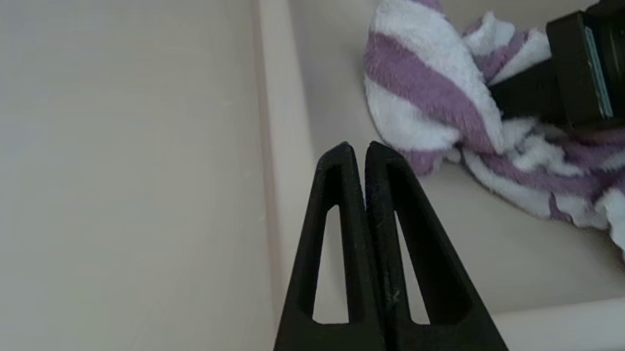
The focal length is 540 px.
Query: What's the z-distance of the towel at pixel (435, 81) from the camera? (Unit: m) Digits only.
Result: 0.294
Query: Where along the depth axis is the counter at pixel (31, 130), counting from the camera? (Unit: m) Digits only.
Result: 0.295
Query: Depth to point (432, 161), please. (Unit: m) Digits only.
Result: 0.307
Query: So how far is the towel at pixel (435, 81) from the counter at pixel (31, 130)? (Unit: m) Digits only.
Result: 0.225
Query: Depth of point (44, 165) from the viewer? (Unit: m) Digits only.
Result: 0.277
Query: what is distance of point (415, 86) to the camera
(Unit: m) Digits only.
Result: 0.301
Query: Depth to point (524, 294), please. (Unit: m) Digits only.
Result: 0.266
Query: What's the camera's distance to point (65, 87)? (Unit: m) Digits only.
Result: 0.320
